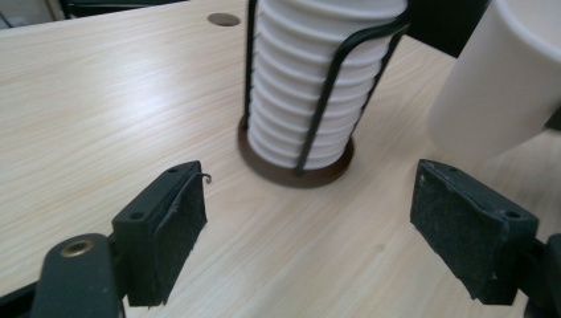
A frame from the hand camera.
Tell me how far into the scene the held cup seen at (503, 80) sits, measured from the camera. 0.178 m
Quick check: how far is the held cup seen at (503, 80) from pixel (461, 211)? 0.151 m
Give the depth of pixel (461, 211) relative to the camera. 0.075 m
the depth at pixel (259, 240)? 0.198 m
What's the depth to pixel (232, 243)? 0.194 m
